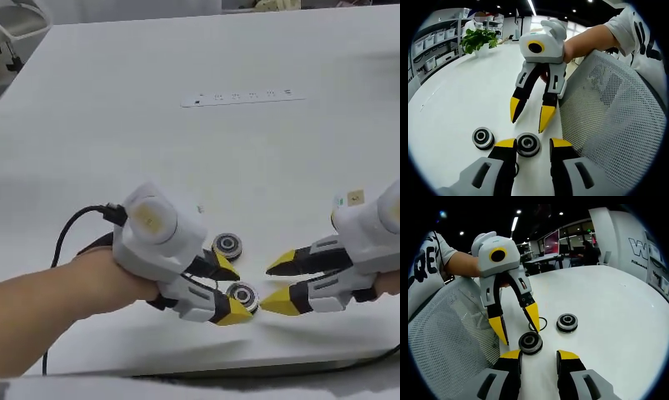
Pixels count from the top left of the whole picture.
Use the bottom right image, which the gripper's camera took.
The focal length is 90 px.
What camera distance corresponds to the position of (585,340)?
0.447 feet

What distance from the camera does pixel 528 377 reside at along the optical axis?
0.100 m

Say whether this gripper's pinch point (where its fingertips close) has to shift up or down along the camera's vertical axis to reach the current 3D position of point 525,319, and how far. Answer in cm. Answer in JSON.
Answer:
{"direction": "up", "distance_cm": 3.1}

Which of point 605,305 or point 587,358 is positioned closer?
point 587,358

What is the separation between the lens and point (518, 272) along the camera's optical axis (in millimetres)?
154

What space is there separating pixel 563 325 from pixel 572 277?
0.360 metres

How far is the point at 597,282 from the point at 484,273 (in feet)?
1.437

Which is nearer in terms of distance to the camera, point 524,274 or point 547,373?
point 547,373

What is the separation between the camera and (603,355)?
99 mm

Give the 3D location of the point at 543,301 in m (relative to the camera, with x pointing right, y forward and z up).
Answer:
(0.014, 0.273, 0.020)

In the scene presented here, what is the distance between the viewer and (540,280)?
0.460 metres

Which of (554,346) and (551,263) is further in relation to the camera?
(551,263)

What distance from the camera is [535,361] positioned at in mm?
124

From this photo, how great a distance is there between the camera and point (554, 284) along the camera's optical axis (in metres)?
0.377

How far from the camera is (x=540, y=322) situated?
19.9 cm

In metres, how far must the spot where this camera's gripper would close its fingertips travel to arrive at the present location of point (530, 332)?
0.039

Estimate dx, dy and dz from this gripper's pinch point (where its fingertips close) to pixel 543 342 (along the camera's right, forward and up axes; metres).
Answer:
(0.004, 0.027, -0.005)

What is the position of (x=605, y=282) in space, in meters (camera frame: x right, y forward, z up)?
(0.332, 0.329, 0.125)

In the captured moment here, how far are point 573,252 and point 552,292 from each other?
2.657 metres

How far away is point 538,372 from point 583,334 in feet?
0.354

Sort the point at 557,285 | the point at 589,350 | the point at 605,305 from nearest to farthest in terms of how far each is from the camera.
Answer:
the point at 589,350 → the point at 605,305 → the point at 557,285

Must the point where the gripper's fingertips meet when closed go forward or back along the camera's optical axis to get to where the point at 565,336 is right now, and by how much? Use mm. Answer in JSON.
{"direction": "forward", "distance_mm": 29}

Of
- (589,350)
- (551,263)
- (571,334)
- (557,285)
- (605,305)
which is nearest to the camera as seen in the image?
(589,350)

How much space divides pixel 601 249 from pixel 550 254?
1.868 meters

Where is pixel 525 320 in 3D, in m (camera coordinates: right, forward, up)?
(-0.036, 0.213, -0.033)

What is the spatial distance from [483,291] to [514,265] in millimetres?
76

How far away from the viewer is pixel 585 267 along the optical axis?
2.092 ft
